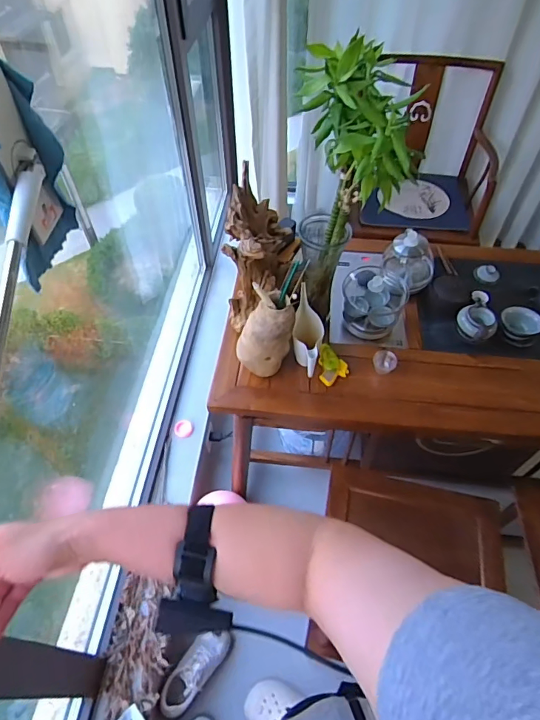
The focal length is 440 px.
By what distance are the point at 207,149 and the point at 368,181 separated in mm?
1675

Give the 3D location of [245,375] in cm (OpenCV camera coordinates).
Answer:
(-5.9, 3.7, 106.0)

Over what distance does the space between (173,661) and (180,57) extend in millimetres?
1753

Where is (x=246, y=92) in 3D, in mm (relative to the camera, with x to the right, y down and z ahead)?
(-70, -808, 1308)

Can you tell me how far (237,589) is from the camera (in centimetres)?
39.9

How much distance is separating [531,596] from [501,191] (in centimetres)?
168.8

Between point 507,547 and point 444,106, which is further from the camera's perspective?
point 444,106

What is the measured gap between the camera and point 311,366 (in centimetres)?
99.1

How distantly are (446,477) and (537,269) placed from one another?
0.673 metres

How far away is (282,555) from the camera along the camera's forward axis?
1.307 feet

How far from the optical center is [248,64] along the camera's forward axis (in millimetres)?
1236

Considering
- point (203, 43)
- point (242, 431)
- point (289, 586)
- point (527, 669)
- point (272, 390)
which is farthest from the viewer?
point (203, 43)

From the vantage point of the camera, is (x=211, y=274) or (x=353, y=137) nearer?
(x=353, y=137)

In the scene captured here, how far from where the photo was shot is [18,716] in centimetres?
108.3

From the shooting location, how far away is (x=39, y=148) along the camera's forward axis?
0.677 meters

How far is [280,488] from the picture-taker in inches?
62.56

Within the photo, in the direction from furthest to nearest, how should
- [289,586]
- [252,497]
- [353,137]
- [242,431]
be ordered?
[252,497], [242,431], [353,137], [289,586]

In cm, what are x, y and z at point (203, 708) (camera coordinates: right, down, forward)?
(-17.9, 93.2, 121.7)

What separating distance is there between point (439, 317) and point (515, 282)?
0.237m

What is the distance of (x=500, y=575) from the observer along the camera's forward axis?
3.525ft

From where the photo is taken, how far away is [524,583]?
40.85 inches

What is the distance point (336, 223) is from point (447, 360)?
0.451 m

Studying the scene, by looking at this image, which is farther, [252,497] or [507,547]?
[252,497]
